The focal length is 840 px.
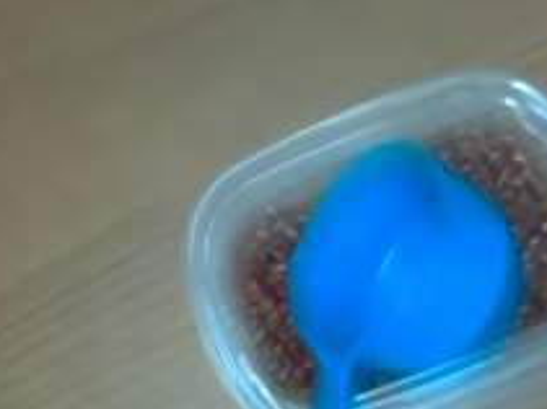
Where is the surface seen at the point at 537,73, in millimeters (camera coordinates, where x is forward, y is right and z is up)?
(408, 124, 61)

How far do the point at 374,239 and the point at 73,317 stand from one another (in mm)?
172

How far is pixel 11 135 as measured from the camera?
0.445 m

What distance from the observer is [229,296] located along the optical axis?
1.136ft

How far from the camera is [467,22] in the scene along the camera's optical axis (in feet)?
1.381

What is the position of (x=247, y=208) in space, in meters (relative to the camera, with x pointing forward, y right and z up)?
(0.356, -0.011, -0.002)

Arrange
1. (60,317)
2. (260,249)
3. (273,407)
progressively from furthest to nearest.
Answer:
1. (60,317)
2. (260,249)
3. (273,407)

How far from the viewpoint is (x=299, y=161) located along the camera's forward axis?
0.349m

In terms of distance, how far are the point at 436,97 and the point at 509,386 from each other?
13.2 cm

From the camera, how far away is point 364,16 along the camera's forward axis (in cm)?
43.1

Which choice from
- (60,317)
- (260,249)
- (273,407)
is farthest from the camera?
(60,317)

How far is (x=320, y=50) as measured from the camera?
0.429 m

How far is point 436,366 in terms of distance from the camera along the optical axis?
0.309 metres

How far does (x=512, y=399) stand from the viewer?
1.205 feet

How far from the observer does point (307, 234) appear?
1.158ft

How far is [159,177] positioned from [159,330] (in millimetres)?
77

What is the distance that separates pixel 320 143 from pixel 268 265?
5.7 cm

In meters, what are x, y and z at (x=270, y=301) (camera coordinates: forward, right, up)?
(0.355, -0.001, -0.042)

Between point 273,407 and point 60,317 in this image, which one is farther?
point 60,317

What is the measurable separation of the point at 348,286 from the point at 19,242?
0.193m

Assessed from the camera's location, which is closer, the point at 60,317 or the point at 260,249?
the point at 260,249

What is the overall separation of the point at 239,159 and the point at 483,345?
0.162m
